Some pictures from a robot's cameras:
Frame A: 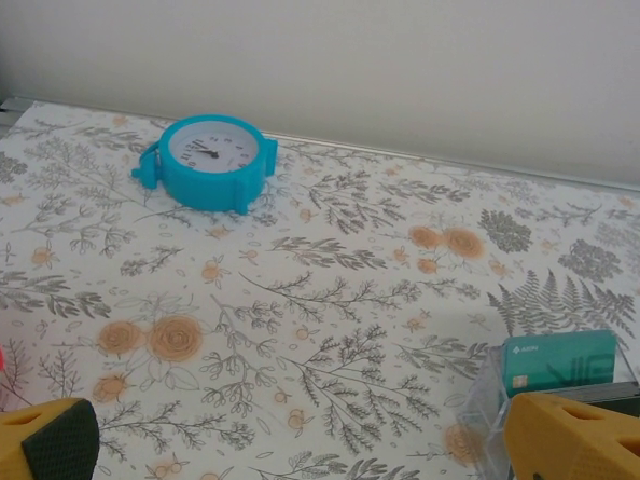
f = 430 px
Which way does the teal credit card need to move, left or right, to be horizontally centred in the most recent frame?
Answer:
left
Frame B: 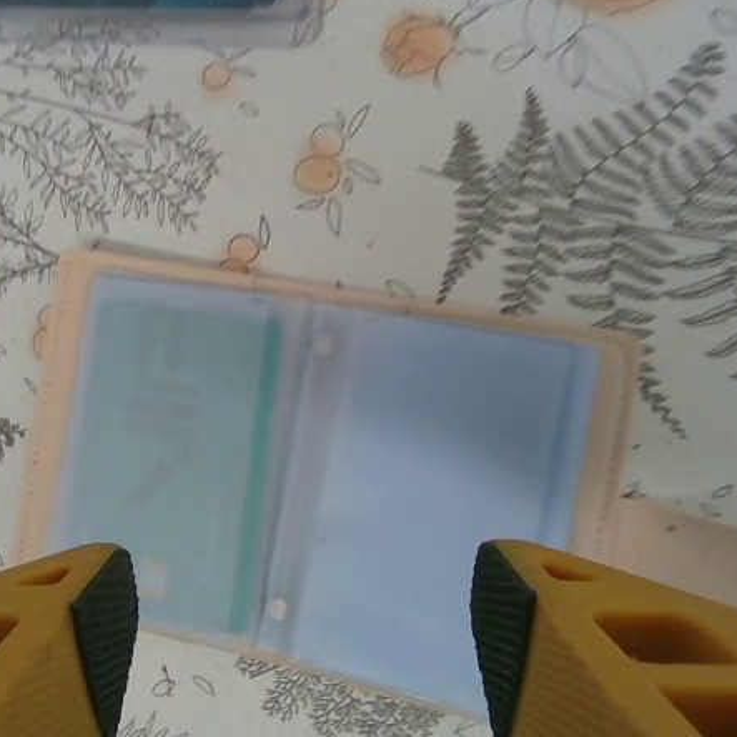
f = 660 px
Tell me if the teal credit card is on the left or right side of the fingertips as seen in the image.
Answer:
left
